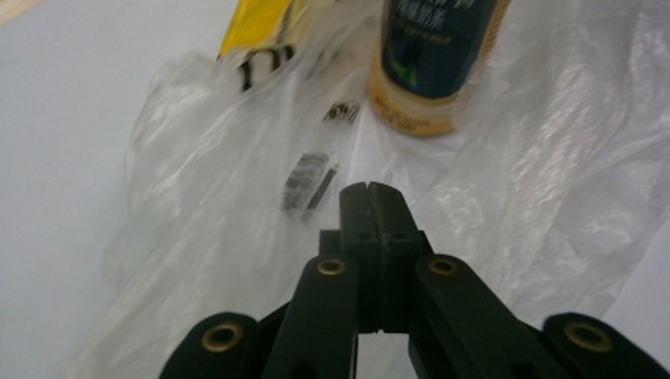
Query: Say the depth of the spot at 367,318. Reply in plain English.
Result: The depth of the spot at 367,318 is 8.0 cm.
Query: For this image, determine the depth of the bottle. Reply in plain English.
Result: The bottle is at a depth of 14.5 cm.
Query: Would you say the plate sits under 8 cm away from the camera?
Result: I don't see any plate in this image.
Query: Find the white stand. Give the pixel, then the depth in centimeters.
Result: There isn't a white stand in this view.
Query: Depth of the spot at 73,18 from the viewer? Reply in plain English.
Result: The camera's distance to the spot at 73,18 comes out to 24.7 cm.
